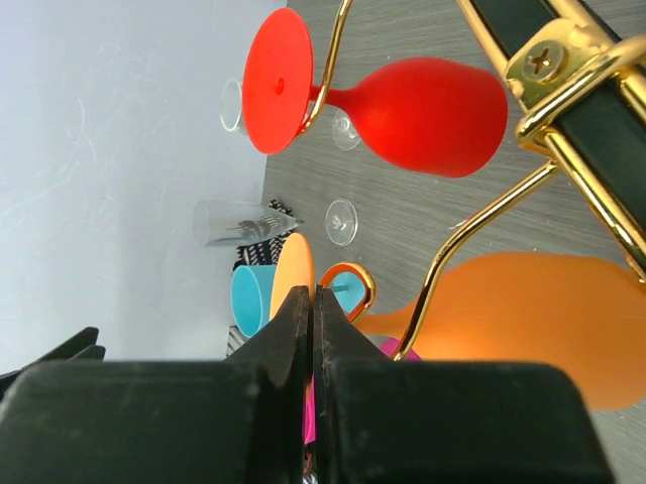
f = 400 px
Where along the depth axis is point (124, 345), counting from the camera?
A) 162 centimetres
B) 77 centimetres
B) 77 centimetres
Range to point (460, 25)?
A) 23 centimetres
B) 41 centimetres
B) 41 centimetres
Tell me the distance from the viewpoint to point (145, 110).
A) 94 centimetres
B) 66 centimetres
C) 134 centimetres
B) 66 centimetres
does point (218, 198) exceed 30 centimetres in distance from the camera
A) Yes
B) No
A) Yes
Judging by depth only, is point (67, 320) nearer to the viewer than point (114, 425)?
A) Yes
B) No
B) No
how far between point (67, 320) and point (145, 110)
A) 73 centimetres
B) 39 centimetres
B) 39 centimetres
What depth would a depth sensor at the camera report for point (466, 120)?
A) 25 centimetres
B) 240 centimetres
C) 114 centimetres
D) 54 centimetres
A) 25 centimetres
